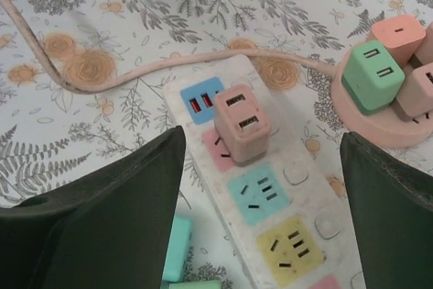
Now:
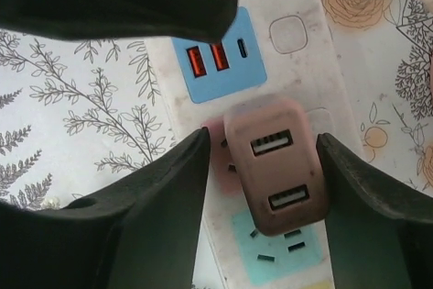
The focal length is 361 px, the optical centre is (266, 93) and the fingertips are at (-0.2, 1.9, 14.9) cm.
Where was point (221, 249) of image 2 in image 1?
[223, 205]
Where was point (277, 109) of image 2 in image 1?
[235, 86]
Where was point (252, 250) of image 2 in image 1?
[244, 203]
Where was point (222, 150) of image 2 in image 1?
[216, 146]
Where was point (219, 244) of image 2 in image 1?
[222, 202]
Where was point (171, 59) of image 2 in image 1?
[181, 105]
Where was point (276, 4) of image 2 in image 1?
[232, 73]
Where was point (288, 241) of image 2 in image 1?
[265, 193]
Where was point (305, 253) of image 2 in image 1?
[278, 200]
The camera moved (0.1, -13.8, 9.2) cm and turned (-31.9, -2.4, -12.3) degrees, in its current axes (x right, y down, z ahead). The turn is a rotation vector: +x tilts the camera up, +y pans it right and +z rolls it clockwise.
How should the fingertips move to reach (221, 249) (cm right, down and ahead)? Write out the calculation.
Same point in image 1: (223, 205)
Lens distortion: small
Corrected for the turn = (223, 205) rotated by (31.9, 2.4, 12.3) degrees = (238, -10)
Parallax in y = -10 - 249 = -259 px
Pixels from centre = -10 - 93 = -103 px
Depth = (focal length * move down - pixels from centre * move ahead) / parallax = (361 * (-13.8) - (-103) * 9.2) / (-259) = (-4981.8 - (-947.6)) / (-259) = -4034.2 / (-259) = 15.6 cm
Right of the camera = (x - centre x) * depth / focal length = (221 - 266) * 15.6 / 361 = -1.9 cm
Down from the camera = (y - centre y) * depth / focal length = (249 - 93) * 15.6 / 361 = 6.7 cm
Offset = (right, down, depth) - fingertips = (-1.9, 6.7, 15.6) - (-0.2, 1.9, 14.9) = (-1.7, 4.8, 0.7) cm
Would the fingertips close on that exact spot? no
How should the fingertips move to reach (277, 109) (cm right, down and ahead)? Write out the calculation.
Same point in image 1: (235, 86)
Lens distortion: small
Corrected for the turn = (235, 86) rotated by (31.9, 2.4, 12.3) degrees = (273, -146)
Parallax in y = -146 - 109 = -255 px
Pixels from centre = -146 - 93 = -239 px
Depth = (focal length * move down - pixels from centre * move ahead) / parallax = (361 * (-13.8) - (-239) * 9.2) / (-255) = (-4981.8 - (-2198.8)) / (-255) = -2783 / (-255) = 10.9 cm
Right of the camera = (x - centre x) * depth / focal length = (277 - 266) * 10.9 / 361 = 0.3 cm
Down from the camera = (y - centre y) * depth / focal length = (109 - 93) * 10.9 / 361 = 0.5 cm
Offset = (right, down, depth) - fingertips = (0.3, 0.5, 10.9) - (-0.2, 1.9, 14.9) = (0.5, -1.4, -4.0) cm
Would the fingertips close on that exact spot? no
